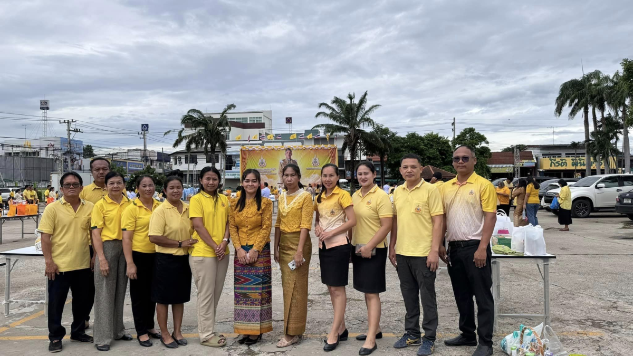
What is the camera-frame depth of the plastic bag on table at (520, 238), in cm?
435.2
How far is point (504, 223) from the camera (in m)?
5.090
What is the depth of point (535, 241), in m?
4.301
